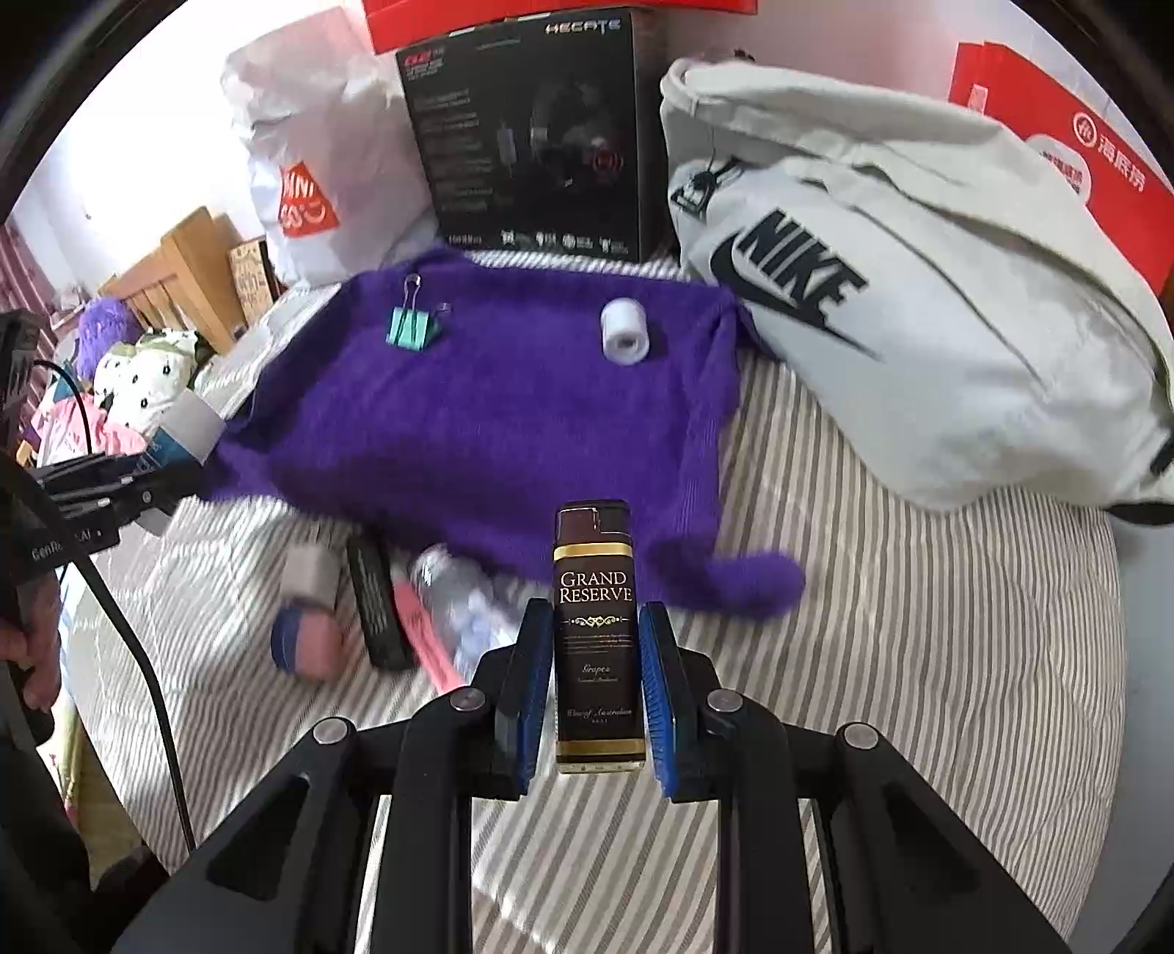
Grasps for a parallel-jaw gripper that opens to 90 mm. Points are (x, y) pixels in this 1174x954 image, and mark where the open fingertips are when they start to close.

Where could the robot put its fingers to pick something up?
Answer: [[302, 687], [330, 545]]

